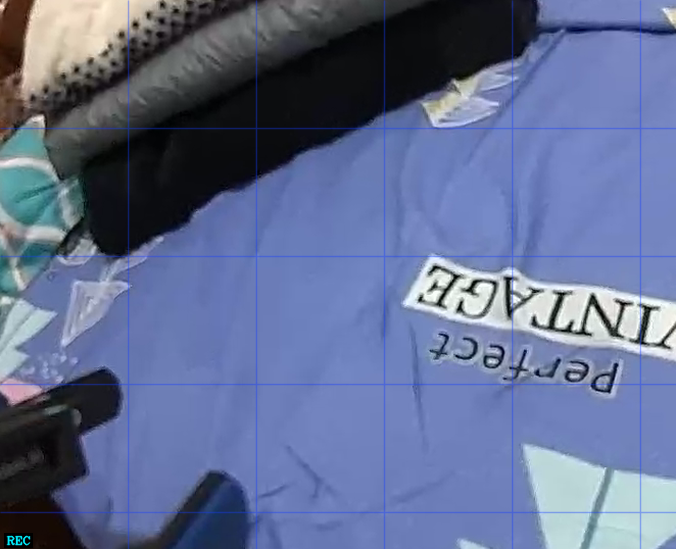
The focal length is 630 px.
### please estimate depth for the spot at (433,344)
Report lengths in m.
0.328

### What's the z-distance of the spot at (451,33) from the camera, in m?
0.528

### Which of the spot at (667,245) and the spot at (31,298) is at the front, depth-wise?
spot at (667,245)

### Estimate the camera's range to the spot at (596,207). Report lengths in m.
0.349

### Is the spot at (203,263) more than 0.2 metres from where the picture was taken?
Yep

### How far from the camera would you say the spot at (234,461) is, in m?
0.314

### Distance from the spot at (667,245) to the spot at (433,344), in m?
0.140

